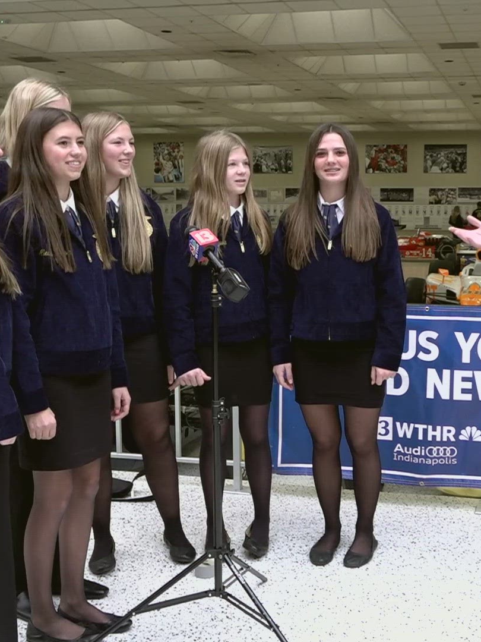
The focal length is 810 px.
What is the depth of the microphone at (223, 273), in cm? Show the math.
Edge pixels: (193, 230), (238, 302)
Actual span parallel to the image plane: about 27.1 cm
Apparent span = sqrt((238 - 193)^2 + (302 - 230)^2) = 85 px
Distance = focal length * actual span / apparent span = 810 * 27.1 / 85 = 258.2 cm
